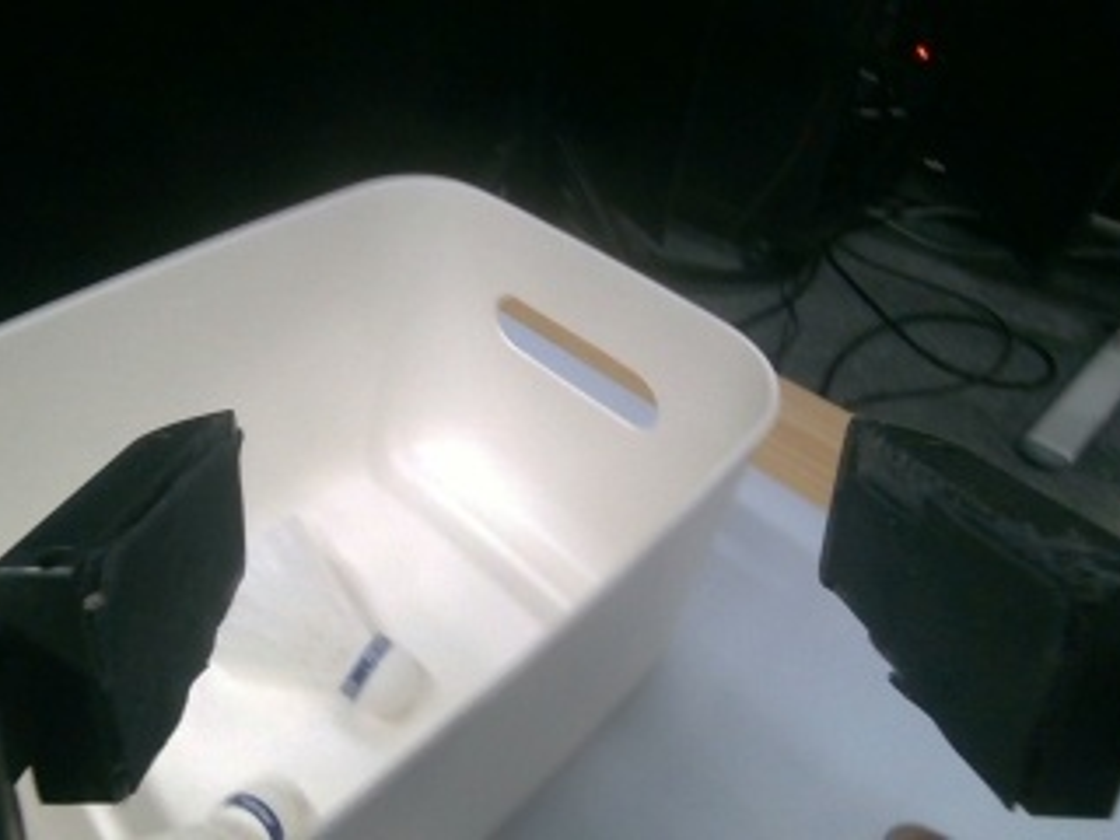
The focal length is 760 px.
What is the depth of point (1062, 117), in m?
1.350
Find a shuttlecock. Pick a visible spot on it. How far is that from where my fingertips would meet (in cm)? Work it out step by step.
Where the fingertips would meet: pixel (517, 463), depth ≈ 11.2 cm
Shuttlecock: pixel (302, 638), depth ≈ 32.1 cm
Ahead = object depth - fingertip depth = 32.1 - 11.2 = 20.9 cm
Right of the fingertips ≈ -7.4 cm
Down from the fingertips ≈ 8.6 cm
Straight-line distance = √(ahead² + right² + down²) = √(20.9² + (-7.4)² + 8.6²) = 23.8 cm
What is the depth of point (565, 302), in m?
0.285
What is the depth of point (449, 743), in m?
0.156
